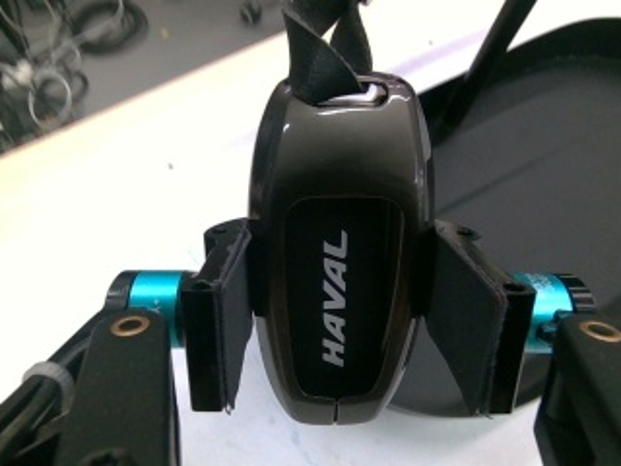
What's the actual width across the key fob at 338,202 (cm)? Close to 3.3 cm.
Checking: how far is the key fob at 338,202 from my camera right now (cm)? I'd say 8.1 cm.
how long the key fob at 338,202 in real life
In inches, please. It measures roughly 2.8 in.
